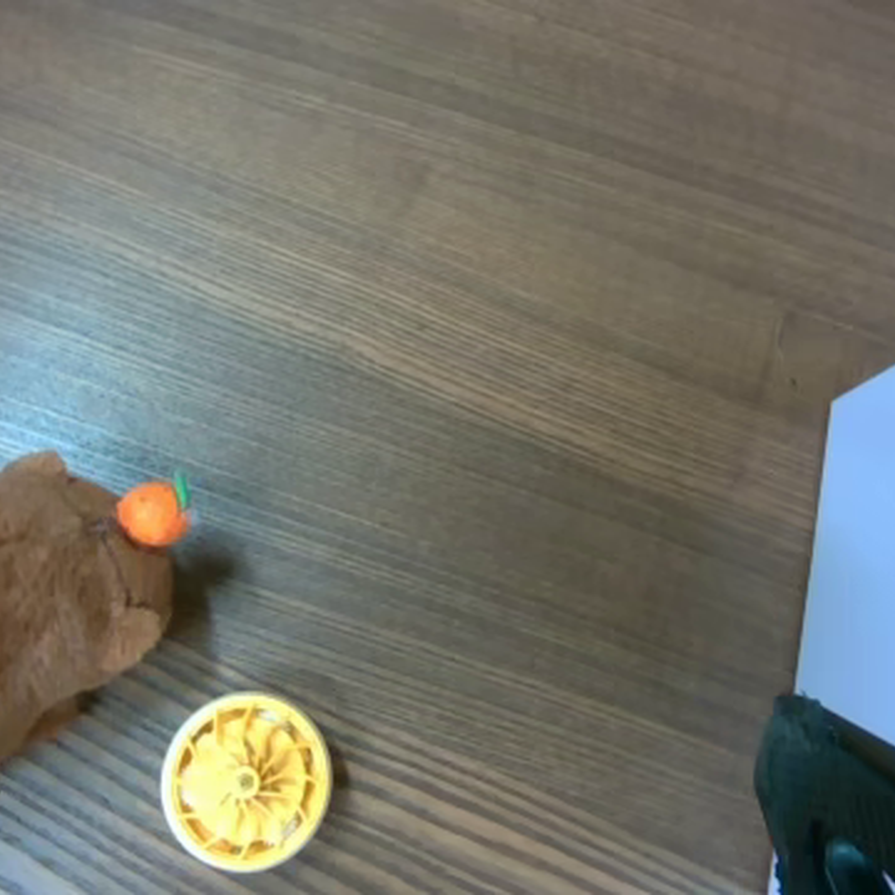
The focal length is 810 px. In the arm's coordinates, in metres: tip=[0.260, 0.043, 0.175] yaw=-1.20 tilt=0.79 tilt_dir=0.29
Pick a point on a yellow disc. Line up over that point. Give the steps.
Yellow disc: pixel (244, 779)
Where the gripper would land: (327, 729)
Gap right in the picture: about -0.025 m
Gap up in the picture: about -0.014 m
Picture right, in the arm's axes = (cos(yaw), sin(yaw)) = (cos(-1.20), sin(-1.20)) = (0.362, -0.932)
Picture up, in the arm's axes = (-sin(yaw), cos(yaw)) = (0.932, 0.362)
Move = gap right * picture right + gap up * picture up = -0.025 * (0.362, -0.932) + (-0.014) * (0.932, 0.362) = (-0.022, 0.018) m
Goal = tip + move = (0.260, 0.043) + (-0.022, 0.018) = (0.238, 0.061) m
Length of the move = sqrt((-0.022)^2 + 0.018^2) = 0.028 m
Already lined up (within 0.02 m)? 0.028 >= 0.02, so no
